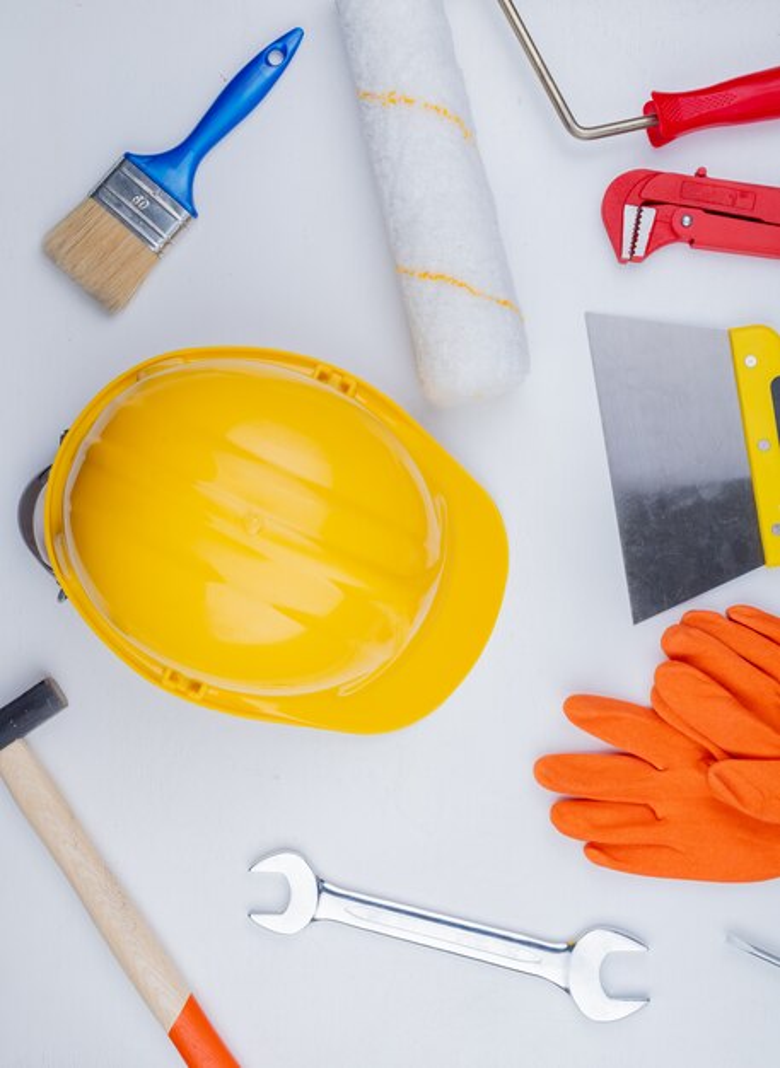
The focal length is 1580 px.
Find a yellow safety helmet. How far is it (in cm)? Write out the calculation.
Pixel: (275, 539)
Endpoints: (60, 447), (487, 632)
Size in the image = √((487 - 60)² + (632 - 447)²) = 465 px
True size ≈ 26.1 cm
Distance = focal length × true size / size in the image = 1580 × 26.1 / 465 = 88.7 cm
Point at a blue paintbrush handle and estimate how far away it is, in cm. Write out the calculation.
Pixel: (219, 120)
Endpoints: (159, 185), (301, 29)
Size in the image = √((301 - 159)² + (185 - 29)²) = 211 px
True size ≈ 13.2 cm
Distance = focal length × true size / size in the image = 1580 × 13.2 / 211 = 98.8 cm
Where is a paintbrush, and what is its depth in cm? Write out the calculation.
Pixel: (154, 193)
Endpoints: (75, 278), (301, 29)
Size in the image = √((301 - 75)² + (278 - 29)²) = 336 px
True size ≈ 21.1 cm
Distance = focal length × true size / size in the image = 1580 × 21.1 / 336 = 99.2 cm
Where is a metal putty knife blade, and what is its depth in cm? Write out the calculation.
Pixel: (673, 458)
Endpoints: (652, 325), (697, 594)
Size in the image = √((697 - 652)² + (594 - 325)²) = 273 px
True size ≈ 17.6 cm
Distance = focal length × true size / size in the image = 1580 × 17.6 / 273 = 101.9 cm
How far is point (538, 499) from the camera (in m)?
1.016
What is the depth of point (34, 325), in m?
1.016
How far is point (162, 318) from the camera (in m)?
1.013
